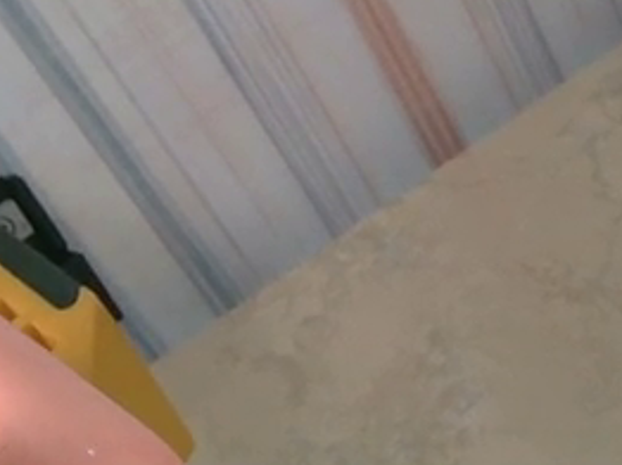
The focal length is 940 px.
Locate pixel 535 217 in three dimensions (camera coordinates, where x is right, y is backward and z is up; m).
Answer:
(0.150, -0.624, 0.011)

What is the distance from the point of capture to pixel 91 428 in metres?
0.11

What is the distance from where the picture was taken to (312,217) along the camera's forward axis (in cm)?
78.7

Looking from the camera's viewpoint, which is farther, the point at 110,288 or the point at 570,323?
the point at 110,288

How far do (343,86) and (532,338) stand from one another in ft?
0.95

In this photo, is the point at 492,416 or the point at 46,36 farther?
the point at 46,36

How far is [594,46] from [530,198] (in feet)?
0.75

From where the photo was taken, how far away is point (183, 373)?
69.4cm

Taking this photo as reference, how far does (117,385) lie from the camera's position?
0.15 m

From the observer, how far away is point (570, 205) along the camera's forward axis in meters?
0.61

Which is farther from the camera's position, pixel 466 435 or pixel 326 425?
pixel 326 425

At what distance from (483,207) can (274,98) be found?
19.0 centimetres

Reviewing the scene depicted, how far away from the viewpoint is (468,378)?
0.55 metres

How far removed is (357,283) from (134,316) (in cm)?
20.9

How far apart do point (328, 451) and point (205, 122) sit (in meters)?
0.28

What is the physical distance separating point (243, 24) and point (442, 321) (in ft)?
0.90

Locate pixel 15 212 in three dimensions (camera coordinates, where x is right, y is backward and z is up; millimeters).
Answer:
(-66, -213, 5)

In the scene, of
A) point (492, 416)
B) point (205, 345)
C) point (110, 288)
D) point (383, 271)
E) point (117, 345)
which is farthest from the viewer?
point (110, 288)

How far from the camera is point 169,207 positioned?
2.451 feet

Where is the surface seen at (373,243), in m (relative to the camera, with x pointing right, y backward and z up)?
(0.047, -0.695, -0.007)

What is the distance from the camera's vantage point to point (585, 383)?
50.1cm

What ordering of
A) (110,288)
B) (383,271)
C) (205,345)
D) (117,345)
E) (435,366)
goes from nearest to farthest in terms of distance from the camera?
(117,345)
(435,366)
(383,271)
(205,345)
(110,288)

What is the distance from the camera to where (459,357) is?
0.56 metres
